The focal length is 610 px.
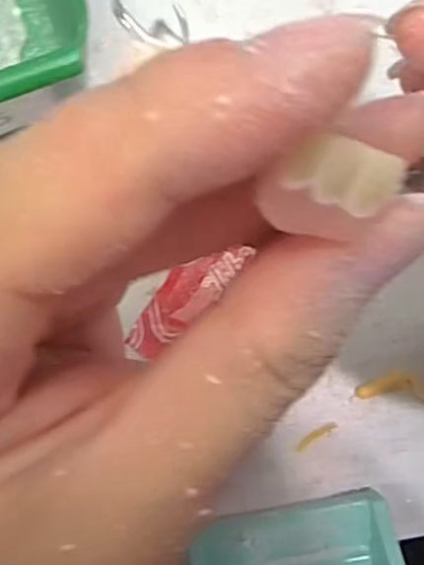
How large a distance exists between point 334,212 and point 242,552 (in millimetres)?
179

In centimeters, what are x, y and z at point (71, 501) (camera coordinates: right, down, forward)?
(-2.1, 3.3, 8.9)

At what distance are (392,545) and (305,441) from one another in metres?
0.048

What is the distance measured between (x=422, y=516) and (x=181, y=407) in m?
0.187

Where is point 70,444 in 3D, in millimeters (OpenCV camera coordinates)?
(-21, 24, 89)

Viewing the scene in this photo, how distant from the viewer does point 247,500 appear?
0.744 feet

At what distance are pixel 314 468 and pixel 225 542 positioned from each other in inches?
1.75

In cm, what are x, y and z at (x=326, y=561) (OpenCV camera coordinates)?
(4.3, 10.6, 22.4)

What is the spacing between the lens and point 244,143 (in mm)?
62

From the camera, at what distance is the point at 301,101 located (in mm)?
62

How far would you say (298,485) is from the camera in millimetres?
231

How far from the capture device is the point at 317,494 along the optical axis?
0.230 meters

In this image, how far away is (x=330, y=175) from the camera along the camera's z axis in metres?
0.073

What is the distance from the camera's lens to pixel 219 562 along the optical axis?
215 millimetres

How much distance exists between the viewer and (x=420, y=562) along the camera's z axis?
1.305 ft

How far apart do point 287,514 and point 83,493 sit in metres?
0.152

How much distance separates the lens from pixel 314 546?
0.726 feet
